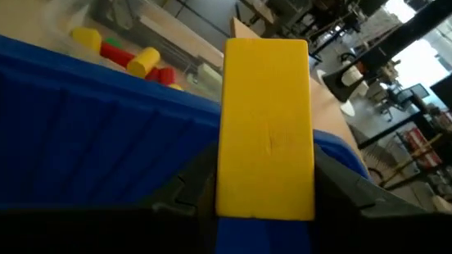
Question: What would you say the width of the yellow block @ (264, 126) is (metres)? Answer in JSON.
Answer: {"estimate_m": 0.029}

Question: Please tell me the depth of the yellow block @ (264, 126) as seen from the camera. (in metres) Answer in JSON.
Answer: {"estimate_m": 0.084}

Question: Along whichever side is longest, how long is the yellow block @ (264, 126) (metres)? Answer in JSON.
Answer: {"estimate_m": 0.059}

